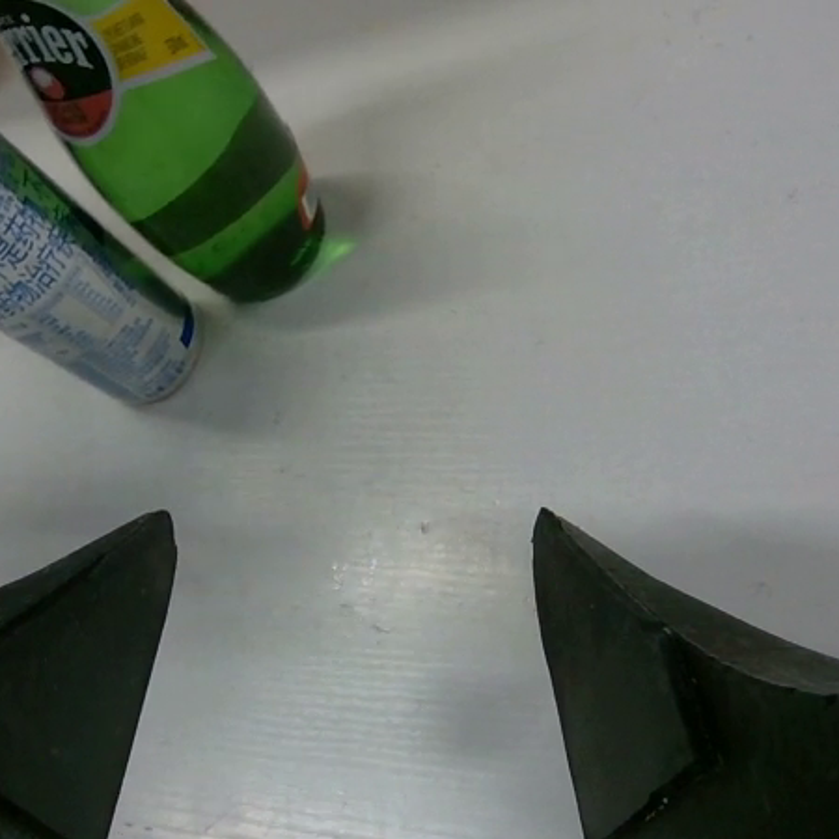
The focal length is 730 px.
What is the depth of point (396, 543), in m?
0.245
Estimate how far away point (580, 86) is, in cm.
28.1
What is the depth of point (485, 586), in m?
0.230
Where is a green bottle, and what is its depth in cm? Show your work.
Position in the image: (148, 97)
Opposite edges: (88, 176), (245, 68)
Apparent span = √((245 − 88)² + (176 − 68)²) = 191 px
Actual span ≈ 6.2 cm
Depth = focal length × actual span / apparent span = 730 × 6.2 / 191 = 23.7 cm
